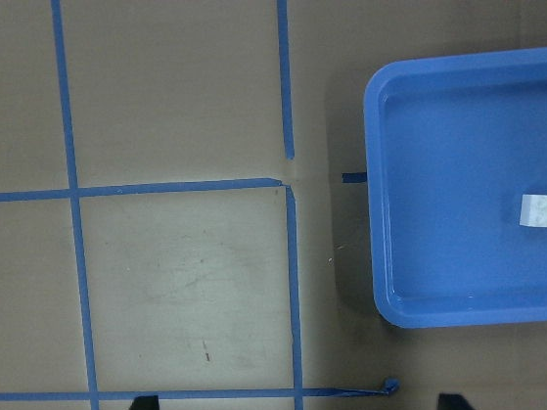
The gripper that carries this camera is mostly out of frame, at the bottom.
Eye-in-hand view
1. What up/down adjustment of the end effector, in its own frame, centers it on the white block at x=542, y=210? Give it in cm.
Up: 5.0 cm
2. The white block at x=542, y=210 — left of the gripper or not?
No
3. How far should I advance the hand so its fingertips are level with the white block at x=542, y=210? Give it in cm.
30.4 cm
